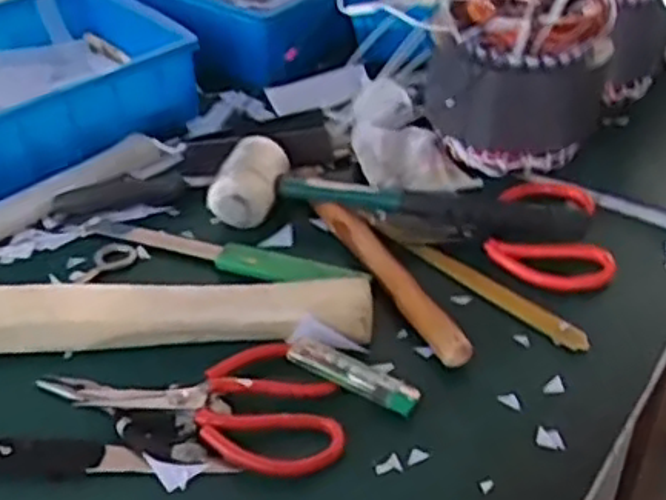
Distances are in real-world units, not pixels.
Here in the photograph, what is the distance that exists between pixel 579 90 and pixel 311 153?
22.2cm

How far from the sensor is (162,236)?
0.669 meters

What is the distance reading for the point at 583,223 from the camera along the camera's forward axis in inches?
25.33

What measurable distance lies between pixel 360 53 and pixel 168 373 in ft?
1.363

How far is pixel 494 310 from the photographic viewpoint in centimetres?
59.3

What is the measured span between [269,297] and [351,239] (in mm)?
97

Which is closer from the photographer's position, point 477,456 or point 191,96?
point 477,456

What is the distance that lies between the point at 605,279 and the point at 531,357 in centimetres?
9.5

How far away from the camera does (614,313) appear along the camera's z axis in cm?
58.5

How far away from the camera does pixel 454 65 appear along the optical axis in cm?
68.1

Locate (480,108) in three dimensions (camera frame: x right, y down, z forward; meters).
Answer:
(0.118, -0.112, 0.680)

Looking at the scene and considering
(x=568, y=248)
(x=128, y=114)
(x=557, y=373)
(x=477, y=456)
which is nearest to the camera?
(x=477, y=456)

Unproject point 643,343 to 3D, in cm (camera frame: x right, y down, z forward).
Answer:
(20.5, 6.2, 55.4)

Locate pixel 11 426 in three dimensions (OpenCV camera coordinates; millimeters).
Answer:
(-190, 105, 510)

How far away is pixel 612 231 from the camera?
643mm

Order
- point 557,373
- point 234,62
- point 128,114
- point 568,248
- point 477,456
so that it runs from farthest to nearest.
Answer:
point 234,62 → point 128,114 → point 568,248 → point 557,373 → point 477,456

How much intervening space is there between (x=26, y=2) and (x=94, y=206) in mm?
261

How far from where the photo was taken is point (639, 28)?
0.761 meters

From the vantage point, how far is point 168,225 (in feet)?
2.261

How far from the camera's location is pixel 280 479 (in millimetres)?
490

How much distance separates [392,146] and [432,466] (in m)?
0.320

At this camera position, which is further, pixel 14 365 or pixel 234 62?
pixel 234 62
